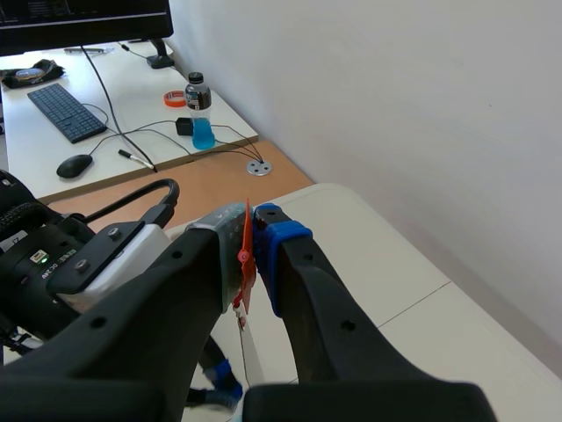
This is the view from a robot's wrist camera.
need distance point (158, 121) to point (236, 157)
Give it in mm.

About 323 millimeters

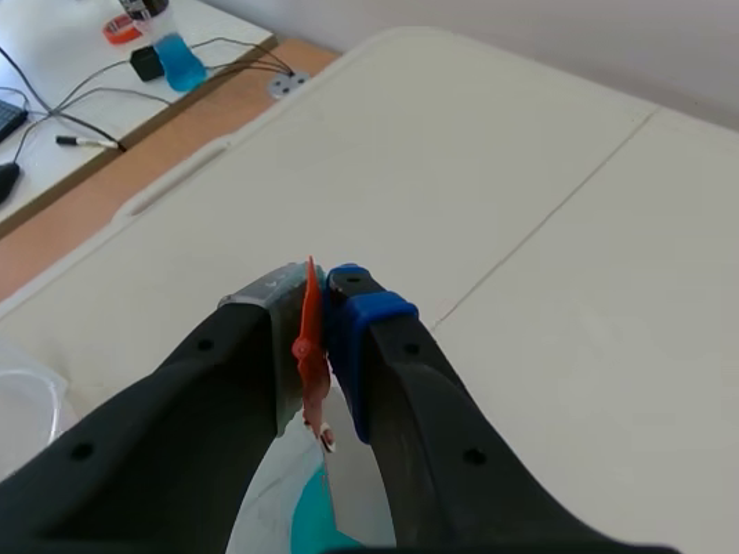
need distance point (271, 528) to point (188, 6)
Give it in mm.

About 1160 millimeters

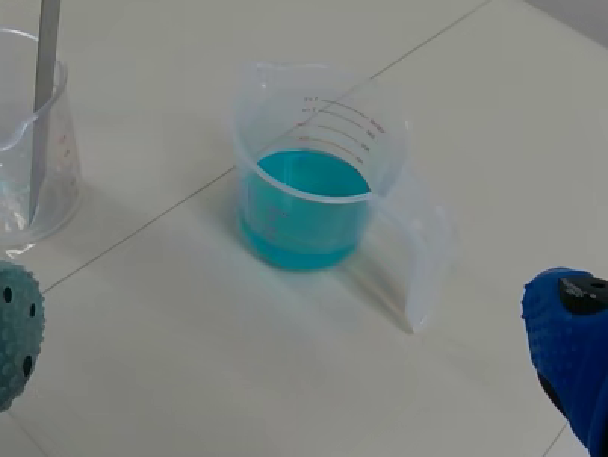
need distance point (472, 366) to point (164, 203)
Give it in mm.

About 213 millimeters

